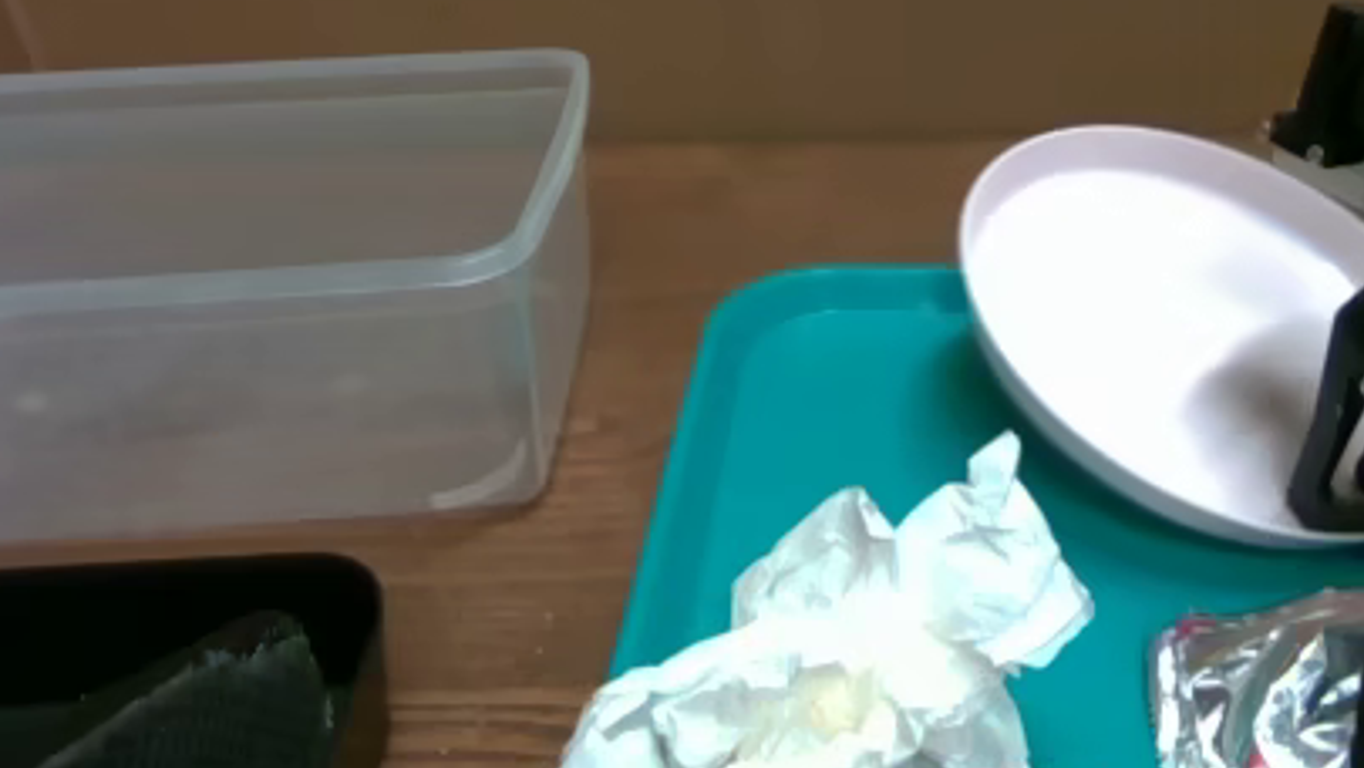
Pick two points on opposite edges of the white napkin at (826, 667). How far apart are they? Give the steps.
True size: about 12.1 cm
Edges: (563, 759), (1075, 581)
Apparent size = sqrt((1075 - 563)^2 + (759 - 581)^2) = 542 px
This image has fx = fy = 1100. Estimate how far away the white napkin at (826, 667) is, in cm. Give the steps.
Distance = focal length * true size / apparent size = 1100 * 12.1 / 542 = 24.6 cm
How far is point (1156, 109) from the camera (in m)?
0.618
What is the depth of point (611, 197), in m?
0.569
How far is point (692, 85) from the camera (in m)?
0.619
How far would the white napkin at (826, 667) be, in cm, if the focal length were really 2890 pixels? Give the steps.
Distance = focal length * true size / apparent size = 2890 * 12.1 / 542 = 64.5 cm
